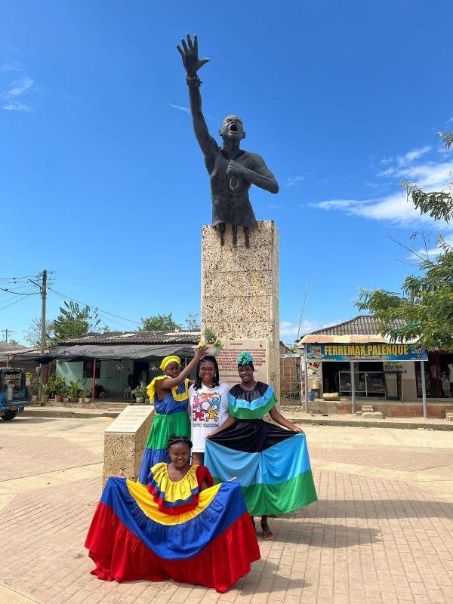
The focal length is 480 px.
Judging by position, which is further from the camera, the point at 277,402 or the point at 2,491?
the point at 2,491

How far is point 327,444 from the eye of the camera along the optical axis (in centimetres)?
1130

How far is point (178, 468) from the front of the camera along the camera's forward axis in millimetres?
3672

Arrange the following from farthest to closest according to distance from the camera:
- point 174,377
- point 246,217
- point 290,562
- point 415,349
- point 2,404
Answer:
1. point 2,404
2. point 415,349
3. point 246,217
4. point 174,377
5. point 290,562

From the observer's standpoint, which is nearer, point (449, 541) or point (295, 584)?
point (295, 584)

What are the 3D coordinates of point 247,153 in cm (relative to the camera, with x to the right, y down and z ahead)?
(27, -194, 627)

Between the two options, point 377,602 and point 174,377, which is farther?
point 174,377

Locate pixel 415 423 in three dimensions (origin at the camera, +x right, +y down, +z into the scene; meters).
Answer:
(5.87, 3.76, 14.90)

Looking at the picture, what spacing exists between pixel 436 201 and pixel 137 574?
5.52 m

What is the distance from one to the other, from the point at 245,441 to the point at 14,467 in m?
5.49

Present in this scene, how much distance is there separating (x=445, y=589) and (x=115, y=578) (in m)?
2.40

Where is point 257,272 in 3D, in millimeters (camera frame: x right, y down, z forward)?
(395, -376, 6051)

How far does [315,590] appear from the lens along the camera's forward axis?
3426mm

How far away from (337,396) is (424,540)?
1403 cm

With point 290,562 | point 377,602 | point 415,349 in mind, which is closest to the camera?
point 377,602

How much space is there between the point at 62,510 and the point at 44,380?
19745mm

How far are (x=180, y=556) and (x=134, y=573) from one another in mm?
450

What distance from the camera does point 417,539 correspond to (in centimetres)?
450

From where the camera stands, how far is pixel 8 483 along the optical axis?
7035mm

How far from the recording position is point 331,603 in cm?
321

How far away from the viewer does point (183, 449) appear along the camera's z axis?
143 inches

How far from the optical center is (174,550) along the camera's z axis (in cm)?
342

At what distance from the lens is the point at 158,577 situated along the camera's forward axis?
3557 millimetres
